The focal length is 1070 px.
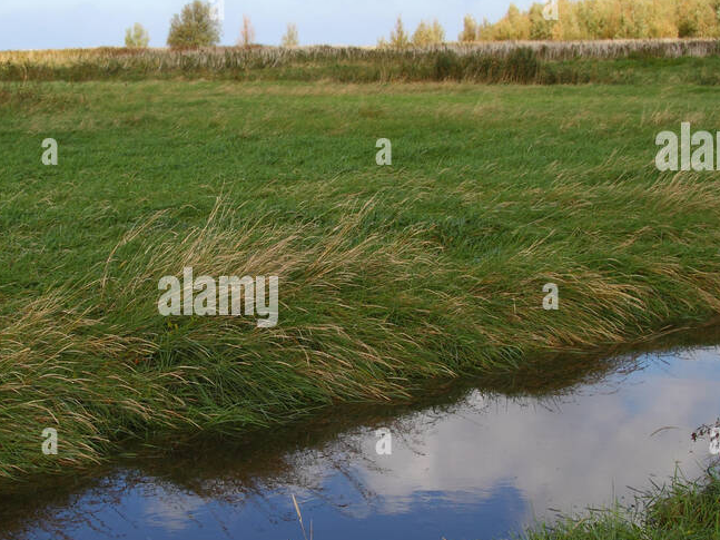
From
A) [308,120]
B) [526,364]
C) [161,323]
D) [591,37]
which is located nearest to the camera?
[161,323]

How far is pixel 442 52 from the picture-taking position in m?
34.5

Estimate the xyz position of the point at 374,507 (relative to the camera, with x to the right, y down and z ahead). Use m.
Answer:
(0.08, 1.34, 6.05)

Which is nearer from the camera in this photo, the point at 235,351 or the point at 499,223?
the point at 235,351

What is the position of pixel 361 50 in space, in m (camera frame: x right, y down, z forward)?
(-0.03, -8.35, 42.19)

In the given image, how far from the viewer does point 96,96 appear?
955 inches

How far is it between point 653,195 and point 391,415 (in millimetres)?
5517

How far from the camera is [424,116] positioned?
19.6 meters

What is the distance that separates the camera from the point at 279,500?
6.15 m

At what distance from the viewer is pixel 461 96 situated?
2546 centimetres

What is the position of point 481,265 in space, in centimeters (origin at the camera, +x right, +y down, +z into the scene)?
(102, -3, 943)

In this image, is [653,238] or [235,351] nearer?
[235,351]

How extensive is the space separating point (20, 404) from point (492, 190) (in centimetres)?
705

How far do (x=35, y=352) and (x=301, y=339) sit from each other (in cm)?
204

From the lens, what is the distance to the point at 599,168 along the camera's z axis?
13.3 metres

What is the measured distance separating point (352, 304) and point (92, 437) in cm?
256

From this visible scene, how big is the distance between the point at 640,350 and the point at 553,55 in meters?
31.7

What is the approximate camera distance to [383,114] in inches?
786

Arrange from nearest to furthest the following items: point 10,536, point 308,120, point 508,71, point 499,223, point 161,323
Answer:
point 10,536
point 161,323
point 499,223
point 308,120
point 508,71

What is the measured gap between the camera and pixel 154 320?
733 centimetres

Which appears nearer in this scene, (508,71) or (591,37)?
(508,71)

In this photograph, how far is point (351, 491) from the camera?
6.29 meters

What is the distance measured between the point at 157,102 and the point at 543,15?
124 feet
